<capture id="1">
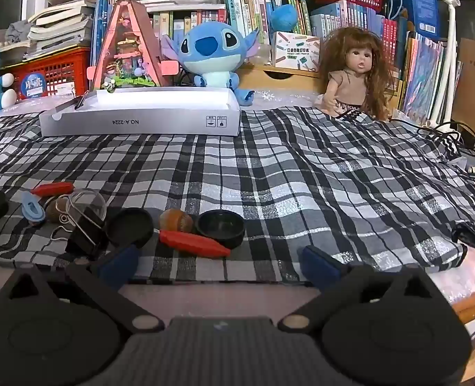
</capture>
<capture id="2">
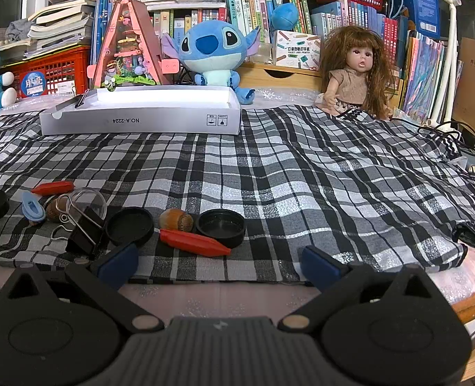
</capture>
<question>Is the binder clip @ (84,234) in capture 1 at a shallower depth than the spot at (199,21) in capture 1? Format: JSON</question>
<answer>{"estimate": true}</answer>
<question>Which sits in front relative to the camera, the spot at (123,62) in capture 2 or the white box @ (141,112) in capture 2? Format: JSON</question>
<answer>{"estimate": "white box @ (141,112) in capture 2"}</answer>
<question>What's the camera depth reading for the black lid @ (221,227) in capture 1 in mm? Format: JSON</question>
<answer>{"estimate_mm": 177}</answer>
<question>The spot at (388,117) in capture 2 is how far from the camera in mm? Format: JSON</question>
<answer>{"estimate_mm": 493}</answer>
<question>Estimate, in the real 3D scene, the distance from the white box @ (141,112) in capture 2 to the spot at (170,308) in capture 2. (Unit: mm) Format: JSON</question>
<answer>{"estimate_mm": 260}</answer>
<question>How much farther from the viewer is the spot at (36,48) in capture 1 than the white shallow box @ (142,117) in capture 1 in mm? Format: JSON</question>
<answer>{"estimate_mm": 151}</answer>
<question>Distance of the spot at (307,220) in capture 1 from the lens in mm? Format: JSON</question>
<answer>{"estimate_mm": 185}</answer>
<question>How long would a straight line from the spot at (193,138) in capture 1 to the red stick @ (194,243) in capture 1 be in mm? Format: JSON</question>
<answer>{"estimate_mm": 190}</answer>
